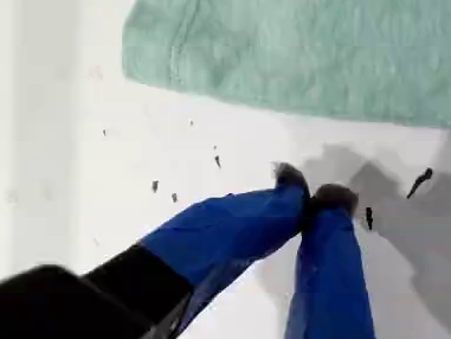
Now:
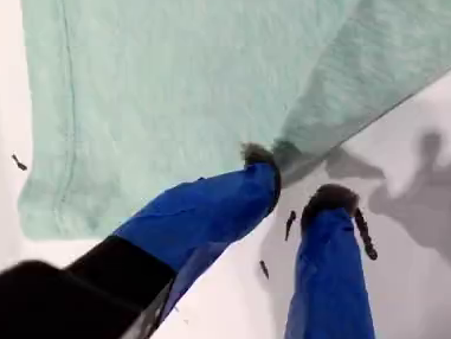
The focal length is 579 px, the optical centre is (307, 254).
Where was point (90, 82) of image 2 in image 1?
out of view
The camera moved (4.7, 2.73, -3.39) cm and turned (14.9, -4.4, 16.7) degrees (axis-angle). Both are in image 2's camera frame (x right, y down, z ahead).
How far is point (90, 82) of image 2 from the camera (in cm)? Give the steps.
Same point in image 1: out of view, so can't triangulate
Depth ≈ 22.5 cm
